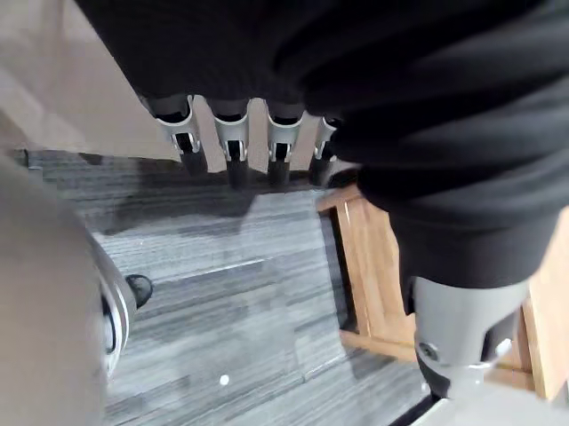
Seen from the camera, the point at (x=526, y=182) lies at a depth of 58 millimeters.
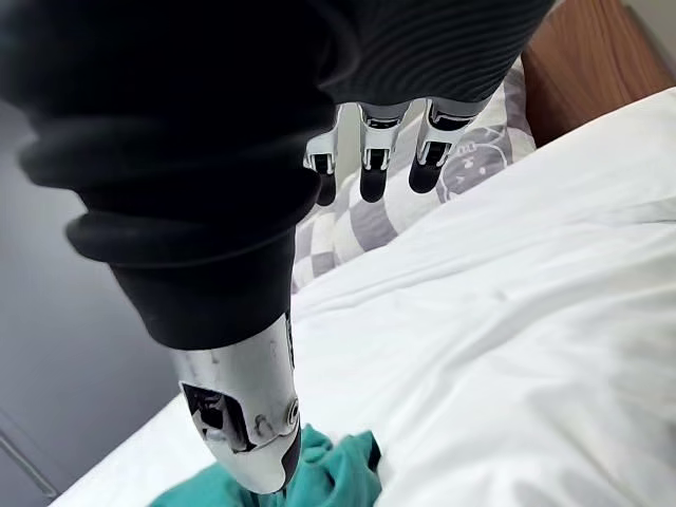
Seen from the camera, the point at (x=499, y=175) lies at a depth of 497 millimeters.
